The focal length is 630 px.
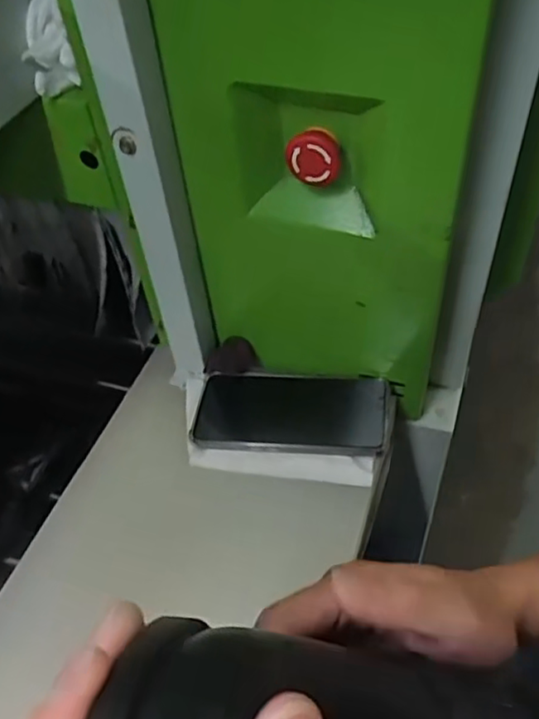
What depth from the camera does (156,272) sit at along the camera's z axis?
0.518m

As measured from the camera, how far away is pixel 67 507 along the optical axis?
22.21 inches

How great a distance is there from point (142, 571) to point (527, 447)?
1.192 m

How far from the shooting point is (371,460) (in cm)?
51.0

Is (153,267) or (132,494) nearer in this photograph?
(153,267)

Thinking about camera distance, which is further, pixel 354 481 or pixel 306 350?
pixel 306 350

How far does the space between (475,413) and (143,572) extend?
3.622 ft

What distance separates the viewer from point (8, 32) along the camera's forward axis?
0.414 metres

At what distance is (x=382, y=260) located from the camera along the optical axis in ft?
1.495

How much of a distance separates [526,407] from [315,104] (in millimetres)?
1297

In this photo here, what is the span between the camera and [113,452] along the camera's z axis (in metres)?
0.587

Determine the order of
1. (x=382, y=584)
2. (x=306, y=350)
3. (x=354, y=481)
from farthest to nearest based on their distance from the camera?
(x=306, y=350)
(x=354, y=481)
(x=382, y=584)

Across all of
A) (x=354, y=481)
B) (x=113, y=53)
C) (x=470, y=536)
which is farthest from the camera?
(x=470, y=536)

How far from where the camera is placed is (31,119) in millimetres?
478

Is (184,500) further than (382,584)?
Yes

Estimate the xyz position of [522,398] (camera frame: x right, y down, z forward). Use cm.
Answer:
(62.7, 9.7, 152.2)

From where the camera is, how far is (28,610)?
0.521 m

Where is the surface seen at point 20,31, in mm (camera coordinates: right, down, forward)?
(-159, -210, 425)

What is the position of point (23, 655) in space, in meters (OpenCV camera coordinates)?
(-0.187, 0.227, 0.503)

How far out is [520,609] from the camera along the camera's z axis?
31.1 centimetres

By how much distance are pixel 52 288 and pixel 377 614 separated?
52.0 cm

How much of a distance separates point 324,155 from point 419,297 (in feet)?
0.430

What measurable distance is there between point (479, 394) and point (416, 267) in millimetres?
1128
